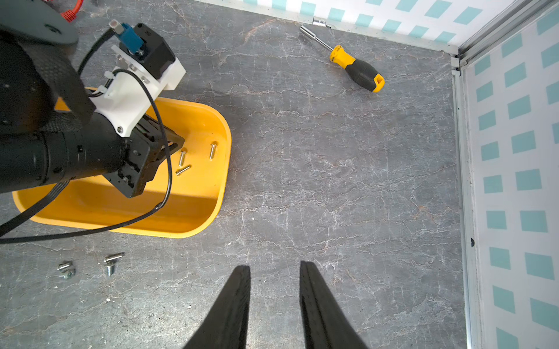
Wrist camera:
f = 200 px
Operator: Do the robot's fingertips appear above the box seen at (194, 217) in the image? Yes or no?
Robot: no
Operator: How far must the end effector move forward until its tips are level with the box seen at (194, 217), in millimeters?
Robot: 175
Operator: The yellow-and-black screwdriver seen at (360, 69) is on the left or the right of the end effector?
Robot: right
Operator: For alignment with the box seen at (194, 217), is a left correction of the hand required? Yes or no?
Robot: yes
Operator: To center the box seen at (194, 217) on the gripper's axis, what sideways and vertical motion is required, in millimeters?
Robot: left: 127, down: 109
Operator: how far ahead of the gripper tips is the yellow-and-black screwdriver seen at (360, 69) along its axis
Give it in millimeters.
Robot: 329
